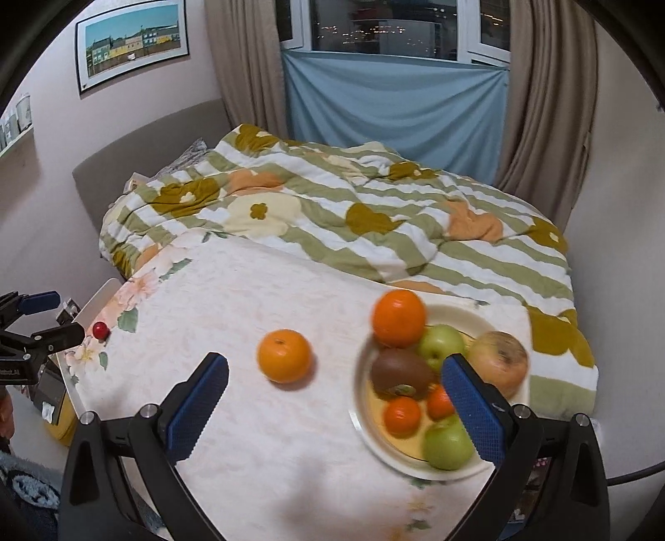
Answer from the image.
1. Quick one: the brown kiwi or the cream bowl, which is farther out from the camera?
The brown kiwi
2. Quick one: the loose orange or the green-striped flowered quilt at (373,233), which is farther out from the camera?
The green-striped flowered quilt
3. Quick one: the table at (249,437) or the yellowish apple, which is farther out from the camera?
The table
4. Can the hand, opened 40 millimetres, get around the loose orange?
No
